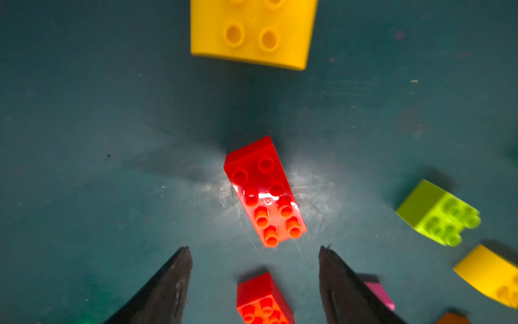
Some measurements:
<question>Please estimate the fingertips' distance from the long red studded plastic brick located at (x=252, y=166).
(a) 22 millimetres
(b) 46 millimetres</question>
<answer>b</answer>
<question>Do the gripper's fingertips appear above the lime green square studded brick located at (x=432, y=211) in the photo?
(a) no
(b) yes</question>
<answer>a</answer>
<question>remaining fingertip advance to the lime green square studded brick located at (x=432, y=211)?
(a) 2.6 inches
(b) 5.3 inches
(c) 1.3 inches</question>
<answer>c</answer>
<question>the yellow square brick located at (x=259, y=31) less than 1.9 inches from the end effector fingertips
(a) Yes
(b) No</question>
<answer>b</answer>
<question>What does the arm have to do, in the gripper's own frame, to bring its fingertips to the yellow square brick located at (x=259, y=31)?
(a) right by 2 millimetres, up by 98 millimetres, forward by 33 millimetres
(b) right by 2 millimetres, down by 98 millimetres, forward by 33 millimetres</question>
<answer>a</answer>
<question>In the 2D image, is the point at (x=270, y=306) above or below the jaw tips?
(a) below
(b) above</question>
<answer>a</answer>
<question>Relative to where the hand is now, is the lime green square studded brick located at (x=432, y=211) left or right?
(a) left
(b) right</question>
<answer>b</answer>
